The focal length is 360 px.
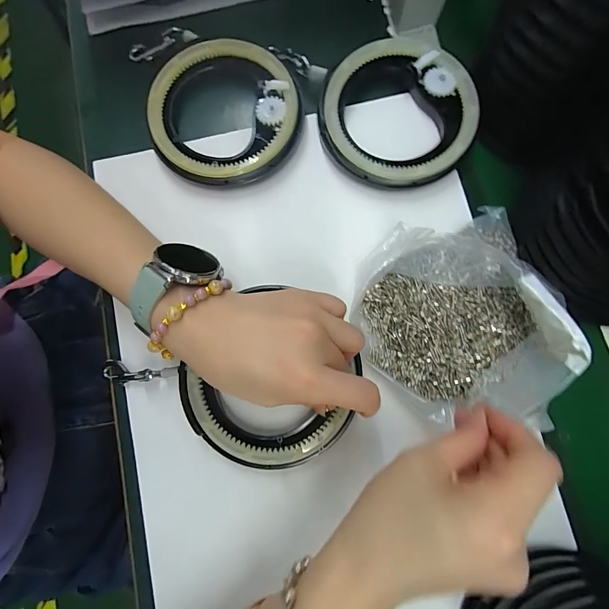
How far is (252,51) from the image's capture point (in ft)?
1.006

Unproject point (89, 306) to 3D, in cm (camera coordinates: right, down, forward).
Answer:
(-24.3, 0.3, 40.0)

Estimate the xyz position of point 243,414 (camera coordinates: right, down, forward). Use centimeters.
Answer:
(-4.8, 8.6, 27.9)

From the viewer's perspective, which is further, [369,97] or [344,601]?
[369,97]

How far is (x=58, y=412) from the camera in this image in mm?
336

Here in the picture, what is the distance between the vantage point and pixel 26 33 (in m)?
1.379

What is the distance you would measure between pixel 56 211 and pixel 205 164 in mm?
113

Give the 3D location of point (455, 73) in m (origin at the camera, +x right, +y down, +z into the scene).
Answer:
(0.122, -0.187, 0.293)

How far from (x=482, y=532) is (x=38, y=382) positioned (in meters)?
0.380

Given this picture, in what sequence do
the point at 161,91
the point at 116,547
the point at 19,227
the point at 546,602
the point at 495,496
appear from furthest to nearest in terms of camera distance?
the point at 116,547 → the point at 161,91 → the point at 19,227 → the point at 546,602 → the point at 495,496

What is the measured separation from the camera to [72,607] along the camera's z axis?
0.968m

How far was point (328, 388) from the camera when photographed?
18.8 centimetres

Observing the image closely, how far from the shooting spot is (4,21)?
4.308ft

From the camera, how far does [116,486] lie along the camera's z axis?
14.16 inches

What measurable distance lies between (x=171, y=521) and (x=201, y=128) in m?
0.328

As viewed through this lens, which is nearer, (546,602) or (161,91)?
(546,602)

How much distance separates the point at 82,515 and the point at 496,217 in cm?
46.0

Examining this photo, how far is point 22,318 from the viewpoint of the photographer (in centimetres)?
36.2

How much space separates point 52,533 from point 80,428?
9.8cm

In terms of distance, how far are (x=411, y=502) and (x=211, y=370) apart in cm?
12.6

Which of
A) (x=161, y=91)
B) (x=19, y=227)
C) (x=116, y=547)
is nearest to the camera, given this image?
(x=19, y=227)

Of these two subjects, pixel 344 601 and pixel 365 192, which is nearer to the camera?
pixel 344 601

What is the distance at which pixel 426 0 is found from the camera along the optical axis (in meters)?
0.305
